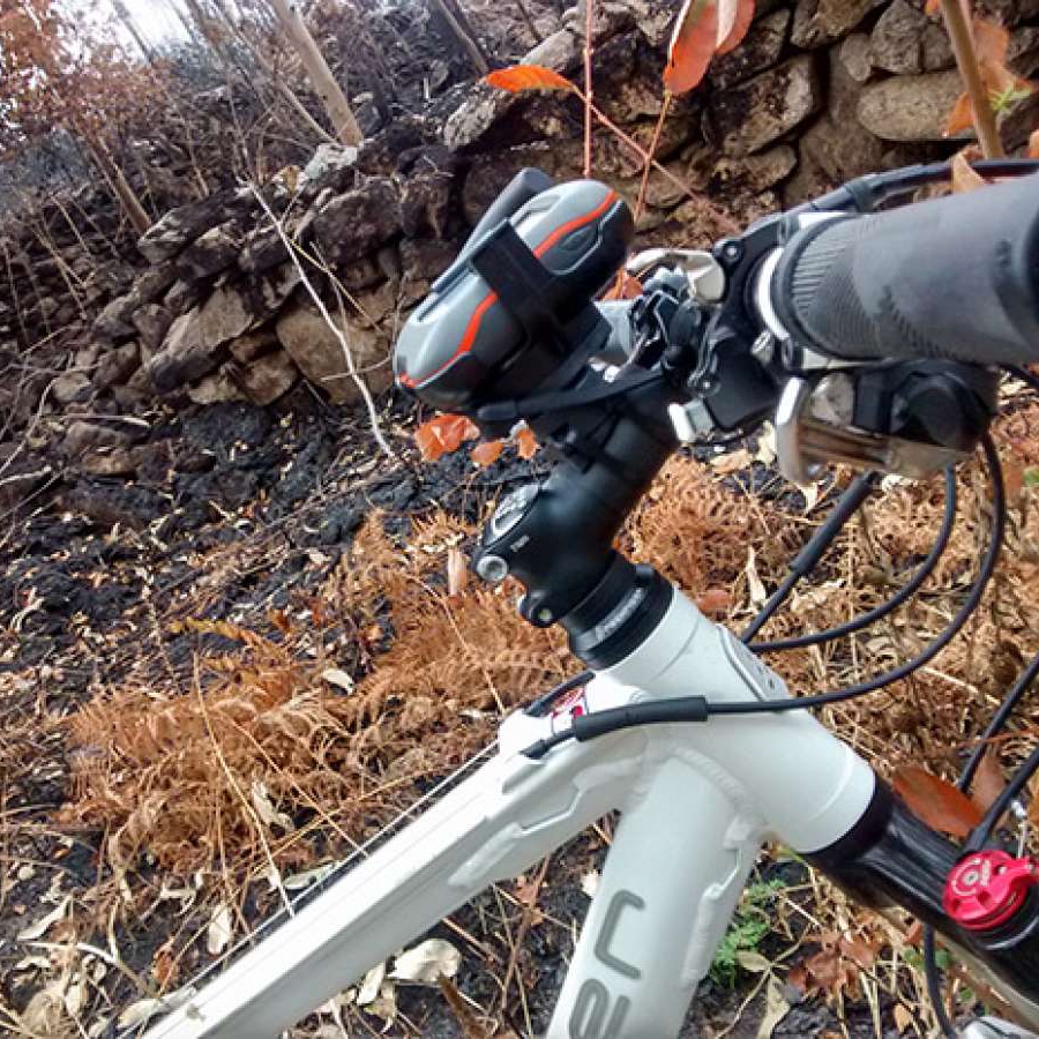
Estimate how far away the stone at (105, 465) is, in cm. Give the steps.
Endpoints: (81, 463), (137, 463)
True size ≈ 35.3 cm
Size in pixels = 137 − 81 = 56 px
Focal length ≈ 890 px
Distance from the camera = focal length × true size / size in pixels = 890 × 35.3 / 56 = 561.0 cm
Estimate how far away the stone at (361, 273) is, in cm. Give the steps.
Endpoints: (341, 282), (381, 267)
True size ≈ 24.2 cm
Size in pixels = √((381 − 341)² + (282 − 267)²) = 43 px
Distance from the camera = focal length × true size / size in pixels = 890 × 24.2 / 43 = 500.9 cm
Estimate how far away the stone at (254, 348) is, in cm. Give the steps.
Endpoints: (230, 356), (276, 334)
True size ≈ 30.4 cm
Size in pixels = √((276 − 230)² + (356 − 334)²) = 51 px
Distance from the camera = focal length × true size / size in pixels = 890 × 30.4 / 51 = 530.5 cm
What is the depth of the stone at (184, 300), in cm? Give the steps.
Endpoints: (167, 311), (199, 284)
True size ≈ 26.4 cm
Size in pixels = √((199 − 167)² + (311 − 284)²) = 42 px
Distance from the camera = focal length × true size / size in pixels = 890 × 26.4 / 42 = 559.4 cm
